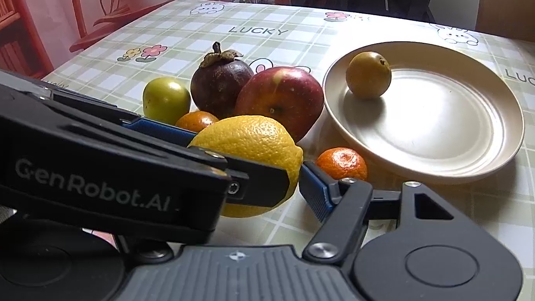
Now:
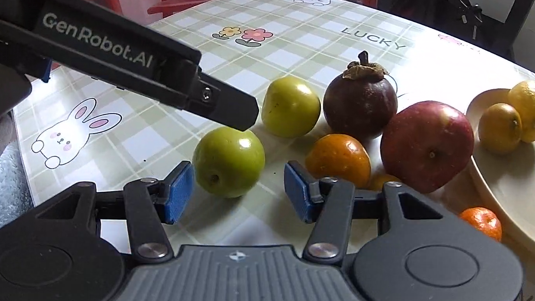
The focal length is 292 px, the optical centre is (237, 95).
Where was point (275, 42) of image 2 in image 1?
[168, 53]
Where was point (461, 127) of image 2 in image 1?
[296, 82]
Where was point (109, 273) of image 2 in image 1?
on the gripper
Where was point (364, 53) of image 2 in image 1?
[216, 44]
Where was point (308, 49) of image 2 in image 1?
[196, 53]
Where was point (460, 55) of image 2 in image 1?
[345, 25]
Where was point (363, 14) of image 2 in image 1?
[253, 11]
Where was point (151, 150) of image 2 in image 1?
hidden
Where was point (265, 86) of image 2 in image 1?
hidden
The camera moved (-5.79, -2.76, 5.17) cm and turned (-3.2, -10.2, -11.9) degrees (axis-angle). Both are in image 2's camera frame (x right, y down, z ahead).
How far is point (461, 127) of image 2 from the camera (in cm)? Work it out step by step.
Same point in image 1: (296, 82)
Lens distortion: too large to triangulate
Depth by eye ~ 13.8 cm
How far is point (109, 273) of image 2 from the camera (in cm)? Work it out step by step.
Same point in image 1: it moves with the camera, so can't triangulate
Depth by eye ~ 4.8 cm
